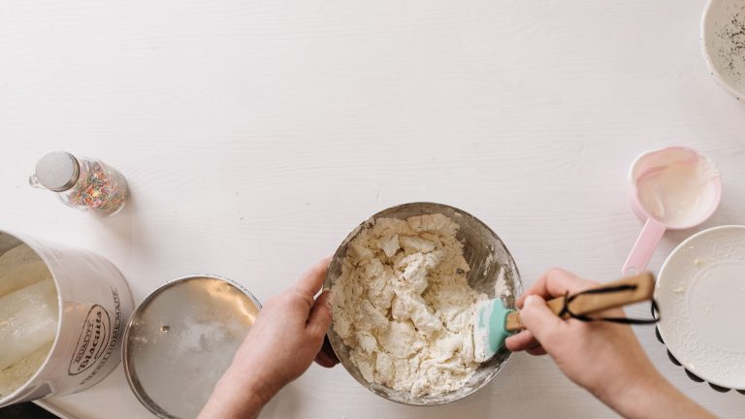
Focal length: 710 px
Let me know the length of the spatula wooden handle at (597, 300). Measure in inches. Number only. 4.7
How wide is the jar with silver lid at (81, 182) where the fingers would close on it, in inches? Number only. 2.2
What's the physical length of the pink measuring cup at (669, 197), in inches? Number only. 6.3
